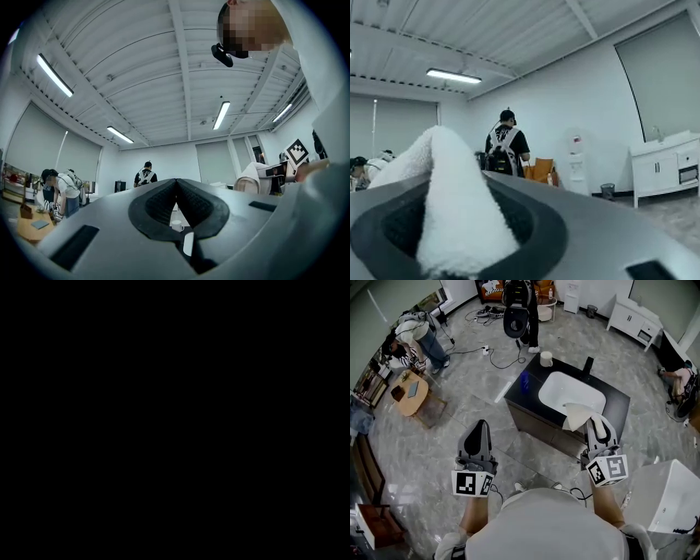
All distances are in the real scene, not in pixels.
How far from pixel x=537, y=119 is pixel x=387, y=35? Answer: Looks like 3.44 m.
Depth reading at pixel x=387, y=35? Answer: I'd say 1.42 m.
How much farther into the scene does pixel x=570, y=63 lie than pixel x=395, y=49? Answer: 1.47 m behind.
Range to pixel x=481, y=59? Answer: It's 2.98 m away.
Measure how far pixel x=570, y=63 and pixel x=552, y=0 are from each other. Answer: About 1.60 m, straight-line.
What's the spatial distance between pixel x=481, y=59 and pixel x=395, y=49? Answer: ~1.72 m
